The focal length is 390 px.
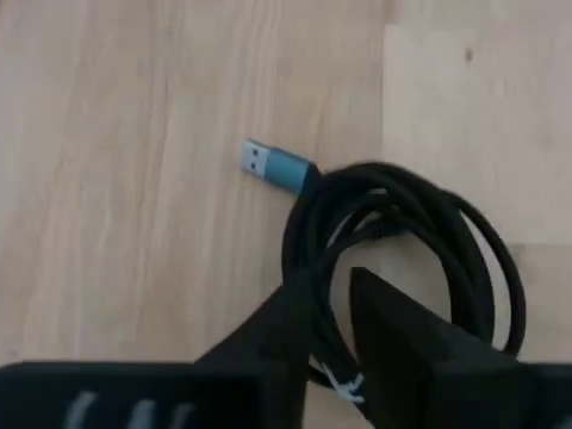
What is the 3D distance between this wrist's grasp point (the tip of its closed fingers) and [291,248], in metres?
0.020

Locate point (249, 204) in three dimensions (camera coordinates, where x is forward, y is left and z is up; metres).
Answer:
(0.152, 0.014, 0.004)

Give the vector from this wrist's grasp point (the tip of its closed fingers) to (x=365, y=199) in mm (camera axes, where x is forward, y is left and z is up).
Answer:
(18, -14, 24)

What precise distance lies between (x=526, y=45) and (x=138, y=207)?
17.3cm

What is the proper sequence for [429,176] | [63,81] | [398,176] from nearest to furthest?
[398,176] → [429,176] → [63,81]

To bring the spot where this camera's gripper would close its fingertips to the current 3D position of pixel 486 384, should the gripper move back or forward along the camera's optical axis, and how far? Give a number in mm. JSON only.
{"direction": "back", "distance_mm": 67}

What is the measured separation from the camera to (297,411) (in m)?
0.069

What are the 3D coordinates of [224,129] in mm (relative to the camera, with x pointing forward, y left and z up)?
(160, 25, 35)

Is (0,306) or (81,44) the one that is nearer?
(0,306)

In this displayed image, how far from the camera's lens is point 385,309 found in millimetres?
77

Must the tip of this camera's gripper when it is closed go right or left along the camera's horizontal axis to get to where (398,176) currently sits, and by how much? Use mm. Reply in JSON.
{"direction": "right", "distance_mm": 24}

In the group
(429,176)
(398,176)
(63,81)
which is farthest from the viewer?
(63,81)

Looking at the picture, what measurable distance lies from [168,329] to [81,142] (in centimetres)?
8.7

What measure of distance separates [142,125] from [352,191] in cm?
9.5

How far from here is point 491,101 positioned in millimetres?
154

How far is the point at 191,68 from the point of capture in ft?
0.549

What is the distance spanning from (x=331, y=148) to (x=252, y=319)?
0.319 feet

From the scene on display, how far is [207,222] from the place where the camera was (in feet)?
0.497

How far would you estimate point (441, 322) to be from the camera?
0.071 meters

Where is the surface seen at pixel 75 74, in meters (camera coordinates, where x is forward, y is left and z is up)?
(0.171, 0.094, 0.062)

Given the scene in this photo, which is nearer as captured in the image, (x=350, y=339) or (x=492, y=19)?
(x=350, y=339)

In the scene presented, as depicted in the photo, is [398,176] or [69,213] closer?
[398,176]

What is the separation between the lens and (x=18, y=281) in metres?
0.152

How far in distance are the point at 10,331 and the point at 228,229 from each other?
0.303ft

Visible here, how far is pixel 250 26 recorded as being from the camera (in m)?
0.170

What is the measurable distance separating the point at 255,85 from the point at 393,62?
0.059 metres

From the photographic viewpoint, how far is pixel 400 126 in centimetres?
15.4
